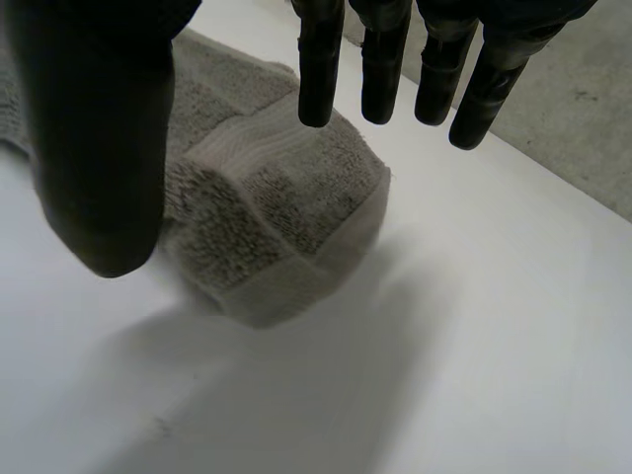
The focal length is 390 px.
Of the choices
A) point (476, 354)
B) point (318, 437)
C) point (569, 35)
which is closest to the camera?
point (318, 437)

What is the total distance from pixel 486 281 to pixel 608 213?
380mm

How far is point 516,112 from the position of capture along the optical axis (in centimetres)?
60.4

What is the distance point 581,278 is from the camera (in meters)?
0.37

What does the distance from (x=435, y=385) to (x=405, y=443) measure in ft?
0.14

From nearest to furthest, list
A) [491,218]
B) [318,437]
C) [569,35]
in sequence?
[318,437], [491,218], [569,35]

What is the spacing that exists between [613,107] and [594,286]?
1.041 feet

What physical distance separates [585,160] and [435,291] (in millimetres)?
462

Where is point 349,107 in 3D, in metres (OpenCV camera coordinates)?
(0.041, -0.144, 0.443)

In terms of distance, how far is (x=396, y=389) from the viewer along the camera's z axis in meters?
0.20

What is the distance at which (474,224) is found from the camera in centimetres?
35.4

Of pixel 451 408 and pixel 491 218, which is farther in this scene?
pixel 491 218

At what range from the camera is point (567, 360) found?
0.898 feet

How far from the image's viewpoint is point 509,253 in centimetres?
34.4

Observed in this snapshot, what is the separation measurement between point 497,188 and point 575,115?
9.51 inches

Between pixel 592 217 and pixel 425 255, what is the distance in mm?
360

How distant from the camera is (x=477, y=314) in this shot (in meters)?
0.27

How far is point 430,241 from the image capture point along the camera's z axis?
0.31 meters

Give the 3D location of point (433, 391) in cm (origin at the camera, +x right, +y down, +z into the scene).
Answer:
(6.5, 8.5, 21.0)

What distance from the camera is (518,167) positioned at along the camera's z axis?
1.778ft

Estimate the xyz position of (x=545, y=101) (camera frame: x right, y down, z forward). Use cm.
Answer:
(34.9, -19.9, 57.7)

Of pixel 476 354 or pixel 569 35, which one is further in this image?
pixel 569 35

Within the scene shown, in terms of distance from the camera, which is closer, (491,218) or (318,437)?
(318,437)
